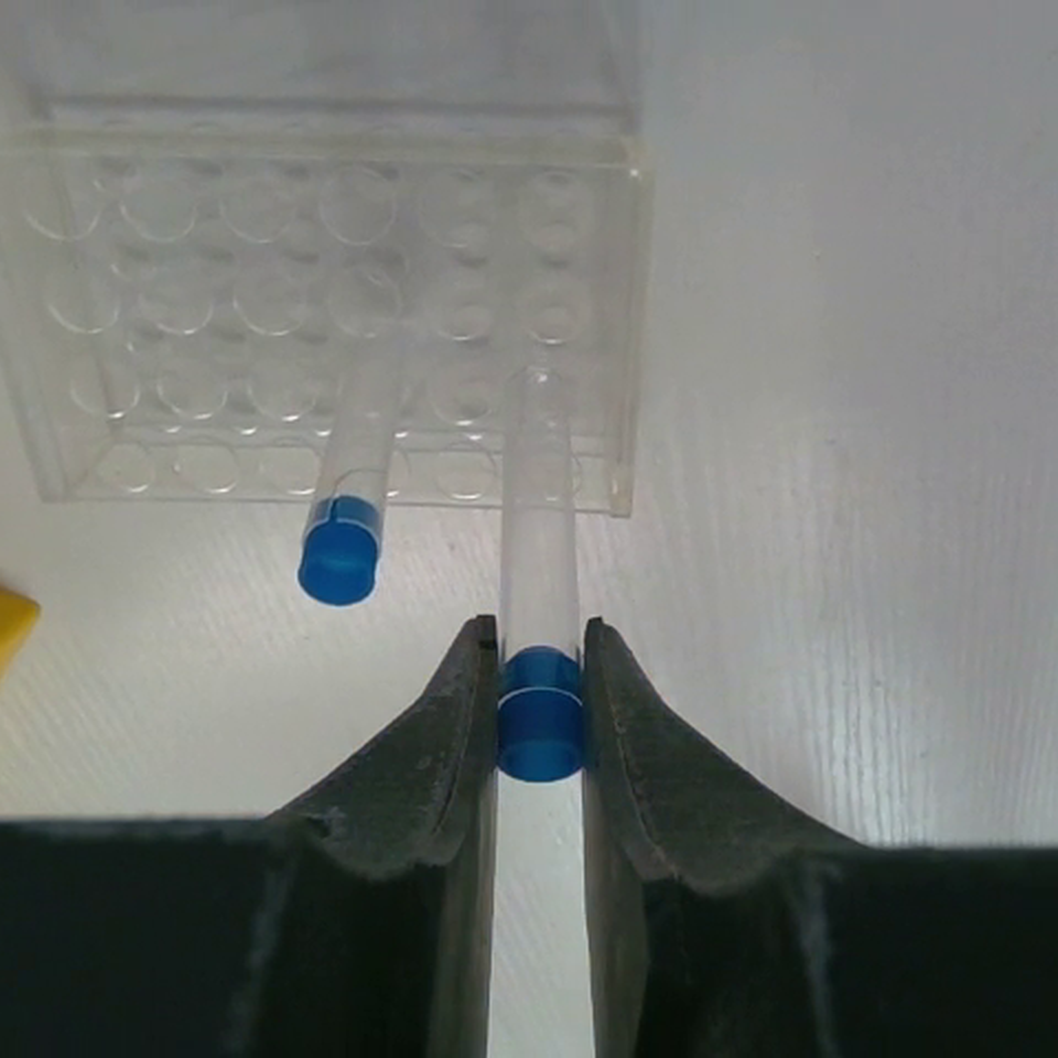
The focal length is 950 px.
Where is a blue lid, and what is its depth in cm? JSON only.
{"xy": [342, 534], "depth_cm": 15.9}
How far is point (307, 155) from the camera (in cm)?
20.7
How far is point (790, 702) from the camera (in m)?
0.291
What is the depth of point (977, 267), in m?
0.219
